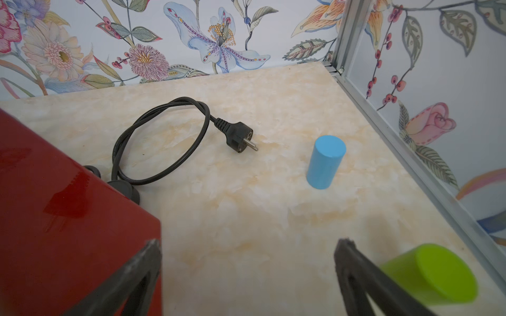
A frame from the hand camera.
End to end, the blue cylinder at pixel x=326, y=161 spans about 61 mm.
From where the picture was taken, the blue cylinder at pixel x=326, y=161 is about 179 mm away.
The green cylinder at pixel x=433, y=273 lies at roughly 108 mm from the camera.
